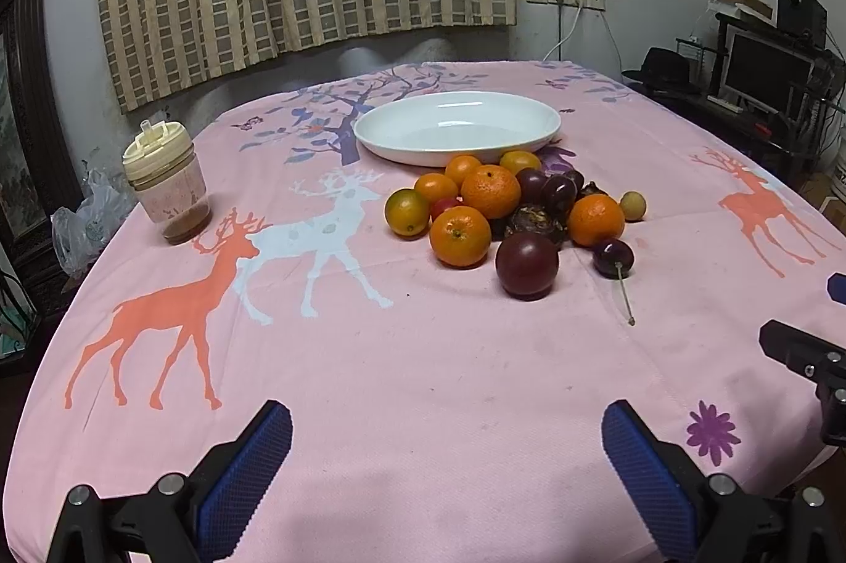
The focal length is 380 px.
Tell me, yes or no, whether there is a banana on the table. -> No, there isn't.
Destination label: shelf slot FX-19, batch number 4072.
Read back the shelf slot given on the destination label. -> The shelf slot is FX-19.
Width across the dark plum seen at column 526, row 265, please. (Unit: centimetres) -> Around 4.1 cm
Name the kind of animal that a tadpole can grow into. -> A tadpole can grow into a frog.
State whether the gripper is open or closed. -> It is open.
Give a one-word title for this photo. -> Fruit
